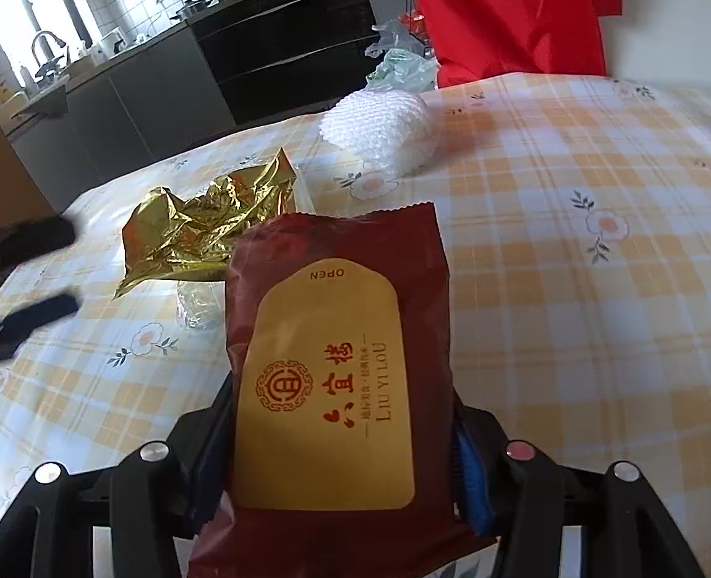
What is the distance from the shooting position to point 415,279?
0.114m

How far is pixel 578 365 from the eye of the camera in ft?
0.492

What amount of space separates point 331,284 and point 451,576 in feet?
0.378

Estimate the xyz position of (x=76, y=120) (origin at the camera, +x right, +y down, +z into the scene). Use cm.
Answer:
(-119.0, -72.6, 119.5)

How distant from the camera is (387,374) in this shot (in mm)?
97

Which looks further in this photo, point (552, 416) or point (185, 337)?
point (185, 337)

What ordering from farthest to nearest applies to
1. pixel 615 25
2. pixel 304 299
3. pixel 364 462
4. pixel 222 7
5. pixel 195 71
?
pixel 195 71, pixel 222 7, pixel 615 25, pixel 304 299, pixel 364 462

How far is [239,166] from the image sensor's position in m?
0.409

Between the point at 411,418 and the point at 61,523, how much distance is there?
0.281ft

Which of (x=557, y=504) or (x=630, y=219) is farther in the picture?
(x=630, y=219)

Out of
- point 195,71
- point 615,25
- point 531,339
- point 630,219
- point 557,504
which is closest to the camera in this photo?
point 557,504

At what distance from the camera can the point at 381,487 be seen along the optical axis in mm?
83

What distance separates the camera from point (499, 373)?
0.526 ft

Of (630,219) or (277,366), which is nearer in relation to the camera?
(277,366)

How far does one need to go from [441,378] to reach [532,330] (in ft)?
0.310

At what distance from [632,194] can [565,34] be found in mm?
251

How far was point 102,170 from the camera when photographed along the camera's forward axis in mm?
1372

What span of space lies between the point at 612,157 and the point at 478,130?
0.416ft

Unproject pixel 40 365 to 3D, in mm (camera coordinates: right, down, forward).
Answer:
(-294, 73, 262)

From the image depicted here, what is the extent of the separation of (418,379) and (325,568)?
5.5cm

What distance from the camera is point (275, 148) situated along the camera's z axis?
0.418 metres

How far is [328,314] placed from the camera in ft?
0.347

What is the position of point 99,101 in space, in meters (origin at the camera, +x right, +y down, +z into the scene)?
(-1.174, -0.870, 1.311)
